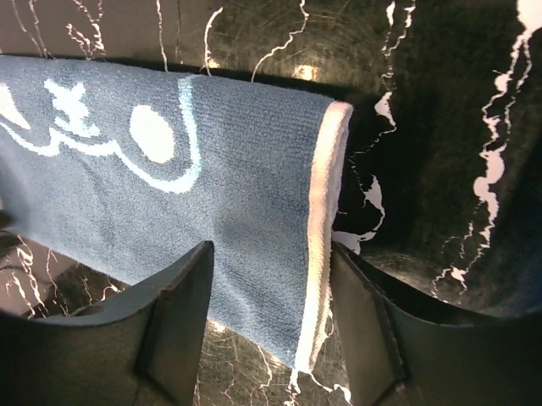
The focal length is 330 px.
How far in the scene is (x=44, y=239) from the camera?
0.795 feet

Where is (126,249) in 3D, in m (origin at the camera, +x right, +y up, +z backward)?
(-0.087, -0.025, -0.195)

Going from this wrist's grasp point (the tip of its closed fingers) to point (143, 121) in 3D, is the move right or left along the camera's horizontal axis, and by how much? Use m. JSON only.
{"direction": "left", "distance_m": 0.055}

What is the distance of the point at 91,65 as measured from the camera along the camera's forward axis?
158 mm

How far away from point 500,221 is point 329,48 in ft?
0.28

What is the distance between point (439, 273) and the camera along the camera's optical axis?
13.4 cm

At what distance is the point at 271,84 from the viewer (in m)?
0.13

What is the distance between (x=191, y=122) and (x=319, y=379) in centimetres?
16.0

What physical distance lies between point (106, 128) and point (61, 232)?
0.11 metres

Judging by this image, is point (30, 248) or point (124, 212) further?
point (30, 248)

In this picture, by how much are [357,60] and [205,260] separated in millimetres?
93

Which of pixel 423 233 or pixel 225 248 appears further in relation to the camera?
pixel 225 248

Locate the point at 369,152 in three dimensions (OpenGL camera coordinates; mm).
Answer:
(36, 21, -127)

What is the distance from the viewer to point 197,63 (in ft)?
0.47

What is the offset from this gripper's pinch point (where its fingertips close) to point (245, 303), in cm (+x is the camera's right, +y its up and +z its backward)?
(-1.2, -2.6, -0.6)

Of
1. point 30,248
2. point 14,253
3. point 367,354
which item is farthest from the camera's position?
point 14,253

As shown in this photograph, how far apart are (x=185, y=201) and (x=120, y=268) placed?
0.08 metres

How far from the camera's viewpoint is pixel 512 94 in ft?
0.33

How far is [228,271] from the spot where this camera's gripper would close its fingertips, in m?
0.02

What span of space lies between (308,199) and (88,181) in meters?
0.14

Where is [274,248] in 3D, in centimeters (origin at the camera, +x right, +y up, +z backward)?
(0.0, -1.7, -13.8)

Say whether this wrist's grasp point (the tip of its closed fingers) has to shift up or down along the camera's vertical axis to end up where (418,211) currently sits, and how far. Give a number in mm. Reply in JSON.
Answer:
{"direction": "up", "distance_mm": 18}

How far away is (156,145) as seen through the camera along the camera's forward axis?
0.15 metres

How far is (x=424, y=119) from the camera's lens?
11.4 cm

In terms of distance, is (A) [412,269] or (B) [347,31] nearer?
(B) [347,31]

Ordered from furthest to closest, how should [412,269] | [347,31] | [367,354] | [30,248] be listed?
[30,248], [412,269], [347,31], [367,354]

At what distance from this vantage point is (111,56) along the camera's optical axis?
166 mm
